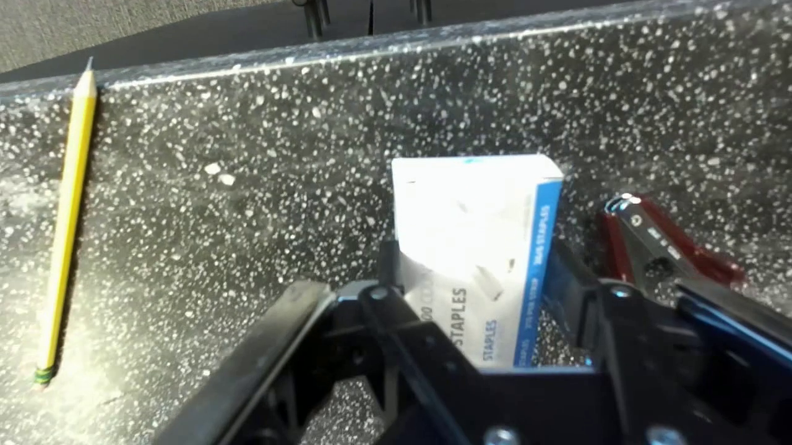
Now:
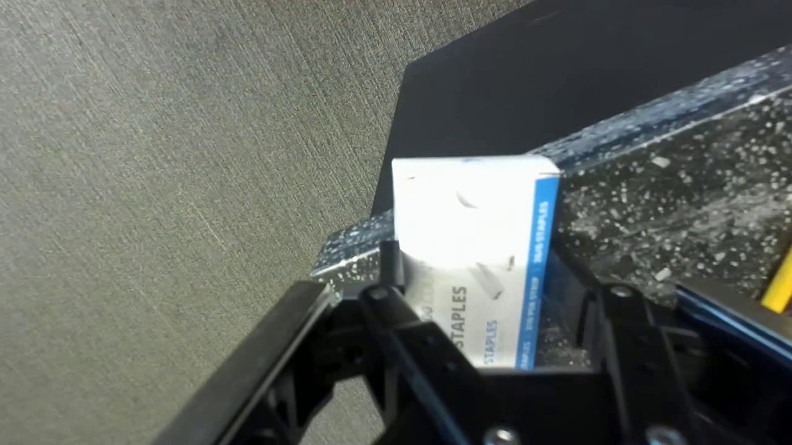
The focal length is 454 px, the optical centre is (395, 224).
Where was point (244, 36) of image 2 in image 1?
out of view
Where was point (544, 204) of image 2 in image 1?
moved
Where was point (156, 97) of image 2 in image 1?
out of view
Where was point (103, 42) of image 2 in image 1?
out of view
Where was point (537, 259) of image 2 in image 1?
moved
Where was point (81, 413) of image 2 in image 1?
out of view
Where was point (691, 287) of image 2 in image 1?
on the gripper
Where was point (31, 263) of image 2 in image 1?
out of view
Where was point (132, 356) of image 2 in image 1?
out of view
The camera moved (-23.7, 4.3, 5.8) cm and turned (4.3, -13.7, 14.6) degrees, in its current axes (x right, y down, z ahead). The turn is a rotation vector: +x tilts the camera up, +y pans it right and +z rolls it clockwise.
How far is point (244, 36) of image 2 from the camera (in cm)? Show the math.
Same point in image 1: out of view, so can't triangulate
Depth by eye: about 95.7 cm
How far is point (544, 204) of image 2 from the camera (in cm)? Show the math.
Same point in image 1: it moved, so can't triangulate
Depth by eye: about 15.0 cm
